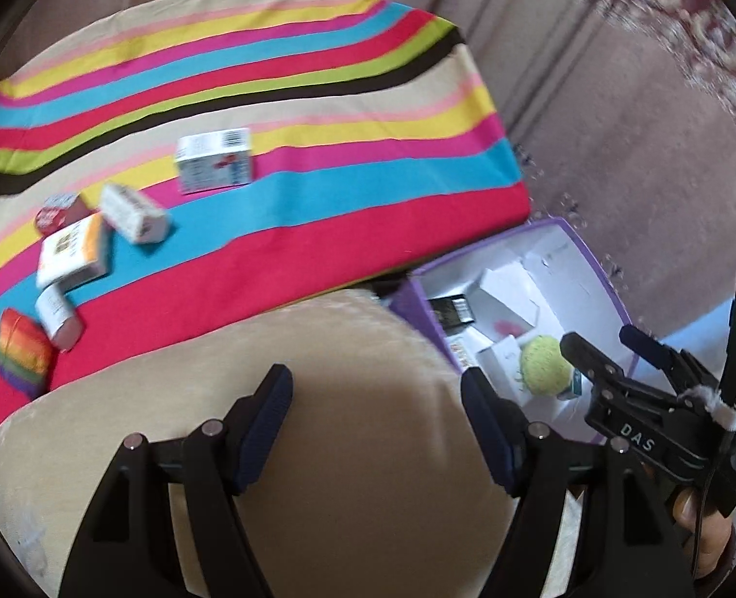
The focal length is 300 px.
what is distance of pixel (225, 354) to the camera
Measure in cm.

14.0 cm

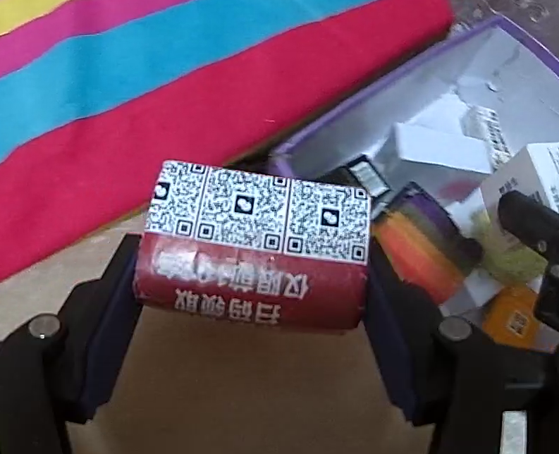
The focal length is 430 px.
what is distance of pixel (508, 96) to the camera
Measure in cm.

40.0 cm

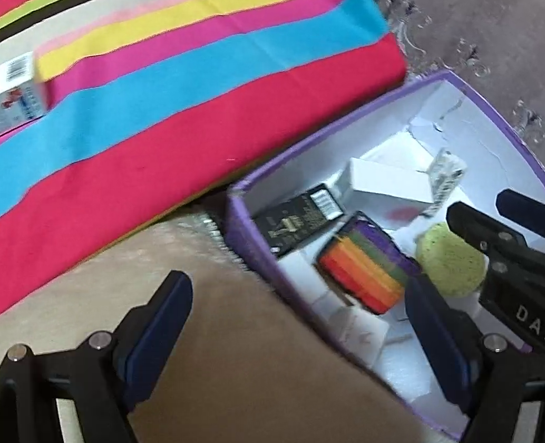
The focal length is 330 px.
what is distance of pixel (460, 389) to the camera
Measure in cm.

6.4 cm

